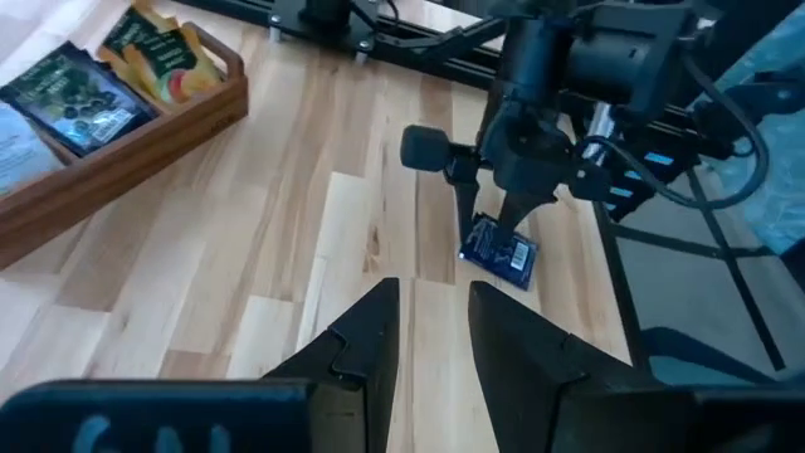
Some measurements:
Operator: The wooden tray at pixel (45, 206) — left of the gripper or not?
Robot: yes
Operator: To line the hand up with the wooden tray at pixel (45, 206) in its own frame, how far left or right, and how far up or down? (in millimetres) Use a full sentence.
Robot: The sideways and vertical offset from the gripper's axis to the wooden tray at pixel (45, 206) is 266 millimetres to the left and 27 millimetres down.
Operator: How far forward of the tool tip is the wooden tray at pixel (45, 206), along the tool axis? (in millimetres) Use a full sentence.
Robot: Counting only the direction the gripper points, the wooden tray at pixel (45, 206) is ahead of the jaw tips by 177 millimetres.
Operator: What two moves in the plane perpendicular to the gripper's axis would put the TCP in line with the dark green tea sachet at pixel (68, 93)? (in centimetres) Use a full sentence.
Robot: To line the gripper up with the dark green tea sachet at pixel (68, 93) in its own frame, it should move 26.7 centimetres to the left and 4.8 centimetres up.
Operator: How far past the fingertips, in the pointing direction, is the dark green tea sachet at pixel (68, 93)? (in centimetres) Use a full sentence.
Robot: The forward offset of the dark green tea sachet at pixel (68, 93) from the gripper's fingertips along the gripper's axis is 22.5 centimetres.
